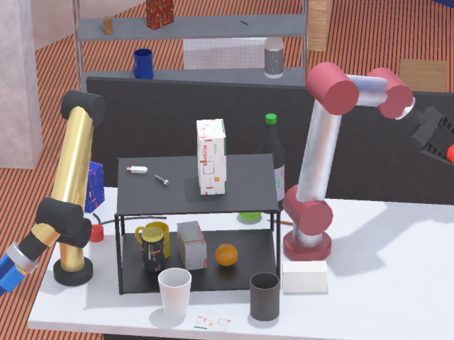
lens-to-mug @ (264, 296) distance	414 centimetres
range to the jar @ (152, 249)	432 centimetres
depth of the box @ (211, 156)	418 centimetres
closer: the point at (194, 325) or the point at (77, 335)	The point at (194, 325)
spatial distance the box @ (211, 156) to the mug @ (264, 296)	39 centimetres
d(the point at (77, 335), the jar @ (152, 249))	118 centimetres
